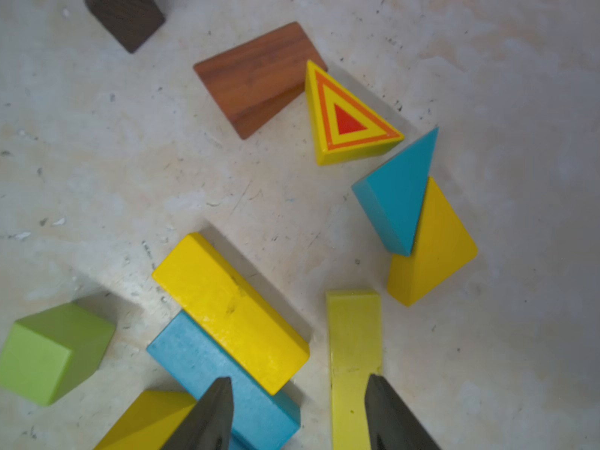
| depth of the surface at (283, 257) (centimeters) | 14.4 |
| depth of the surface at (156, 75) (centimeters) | 14.1 |
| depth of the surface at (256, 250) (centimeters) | 14.4 |
